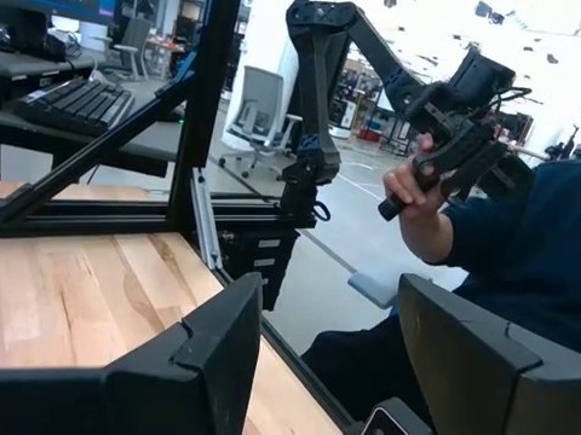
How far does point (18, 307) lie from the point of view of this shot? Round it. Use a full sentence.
From where the picture was taken, point (18, 307) is about 37 centimetres away.
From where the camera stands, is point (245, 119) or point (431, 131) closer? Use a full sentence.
When point (245, 119) and point (431, 131) are compared by distance to the camera, the closer is point (431, 131).
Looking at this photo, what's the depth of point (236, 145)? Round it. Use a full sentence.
Along the camera's viewing axis, point (236, 145) is 372 centimetres out.
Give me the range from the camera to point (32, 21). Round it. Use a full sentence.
Point (32, 21) lies at roughly 85 centimetres from the camera.
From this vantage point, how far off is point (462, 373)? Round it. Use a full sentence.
From the viewpoint of this photo, point (462, 373) is 7 centimetres away.
